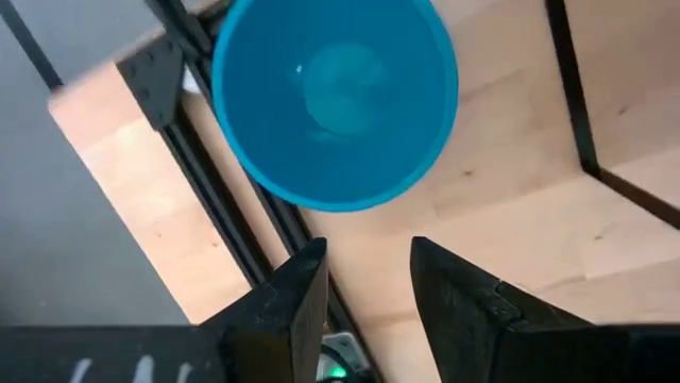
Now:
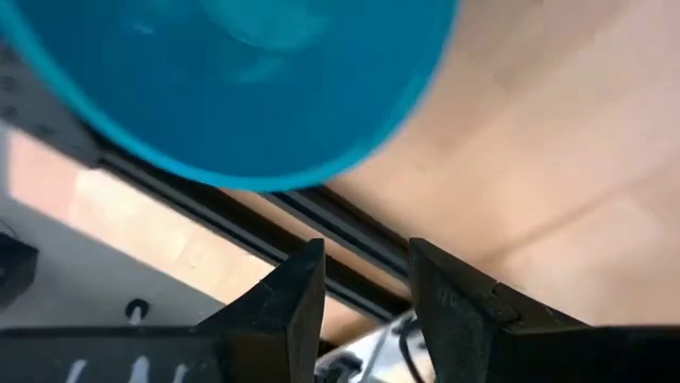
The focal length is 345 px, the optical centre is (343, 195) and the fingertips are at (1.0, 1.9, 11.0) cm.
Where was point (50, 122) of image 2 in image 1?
[152, 88]
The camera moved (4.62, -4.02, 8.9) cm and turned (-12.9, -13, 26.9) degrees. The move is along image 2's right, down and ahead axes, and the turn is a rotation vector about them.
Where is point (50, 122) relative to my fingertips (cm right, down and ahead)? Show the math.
In image 1: (152, 88)
Lens distortion: small
With the camera's turn undone = (152, 88) rotated by (12.9, 13, -26.9) degrees = (191, 96)
Shift in x = 191 - 50 = 141 px
Pixels from centre = 191 - 343 = -152 px
Depth = (focal length * move right - pixels from centre * move ahead) / shift = (345 * 4.62 - (-152) * 8.9) / 141 = (1593.9 - (-1352.8)) / 141 = 2946.7 / 141 = 20.9 cm
Right of the camera: about -18.0 cm
Down from the camera: about -4.4 cm
Offset = (right, down, depth) - fingertips = (-18.0, -4.4, 20.9) - (1.0, 1.9, 11.0) = (-19.0, -6.3, 9.9) cm
Between the fingers? no
